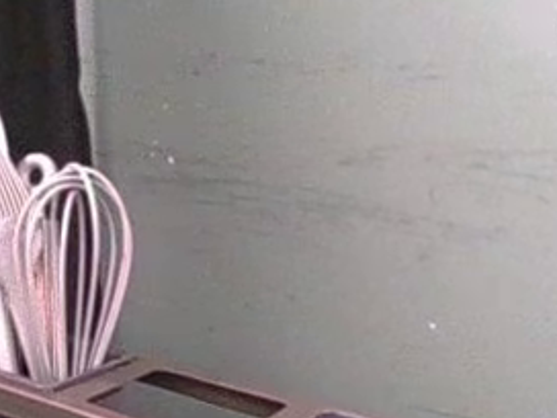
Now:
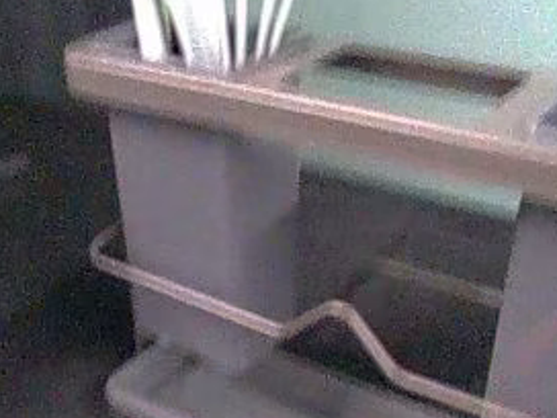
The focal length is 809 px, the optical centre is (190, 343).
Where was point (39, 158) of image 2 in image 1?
out of view
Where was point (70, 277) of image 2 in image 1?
out of view
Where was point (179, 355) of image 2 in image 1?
out of view
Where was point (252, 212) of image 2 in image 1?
out of view
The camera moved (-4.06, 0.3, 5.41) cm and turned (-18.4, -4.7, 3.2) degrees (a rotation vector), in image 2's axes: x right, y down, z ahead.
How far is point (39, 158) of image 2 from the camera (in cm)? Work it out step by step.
Same point in image 1: out of view, so can't triangulate
Estimated depth ≈ 60.8 cm
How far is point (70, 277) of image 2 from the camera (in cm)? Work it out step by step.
Same point in image 1: out of view, so can't triangulate
Estimated depth ≈ 46.5 cm
